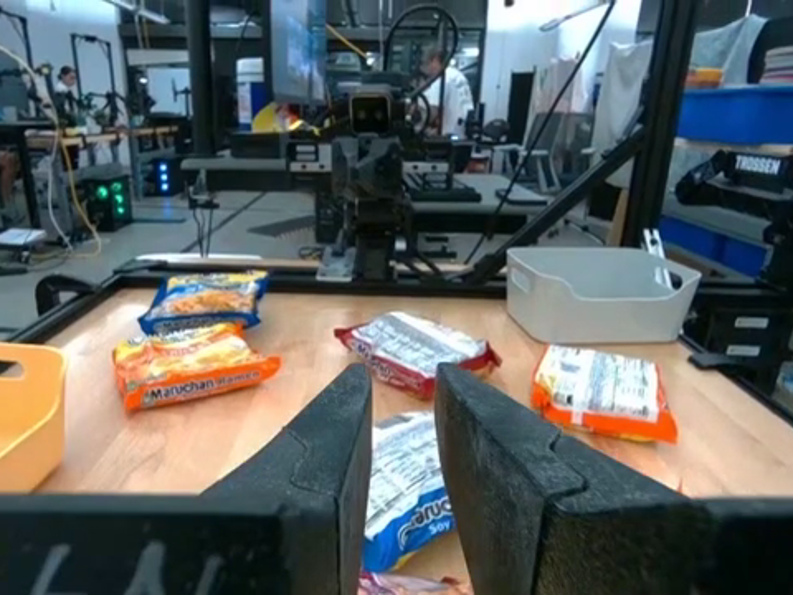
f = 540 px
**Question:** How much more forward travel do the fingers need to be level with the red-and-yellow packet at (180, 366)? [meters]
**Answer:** 0.328

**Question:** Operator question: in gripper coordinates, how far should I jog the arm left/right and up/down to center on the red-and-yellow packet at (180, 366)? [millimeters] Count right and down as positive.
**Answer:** [-166, 158]

